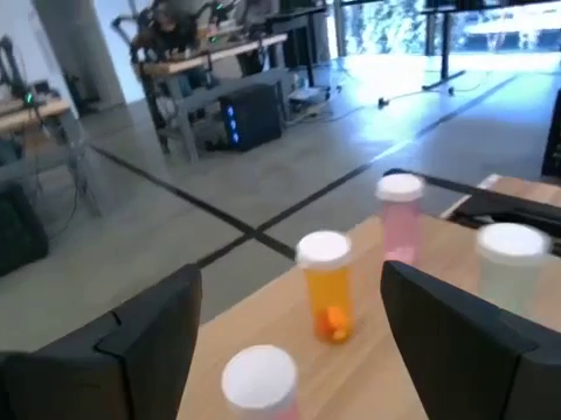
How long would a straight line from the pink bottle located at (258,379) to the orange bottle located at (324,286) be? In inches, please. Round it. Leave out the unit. 3
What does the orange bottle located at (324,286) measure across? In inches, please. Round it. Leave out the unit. 1
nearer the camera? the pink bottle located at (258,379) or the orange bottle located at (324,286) pink bottle
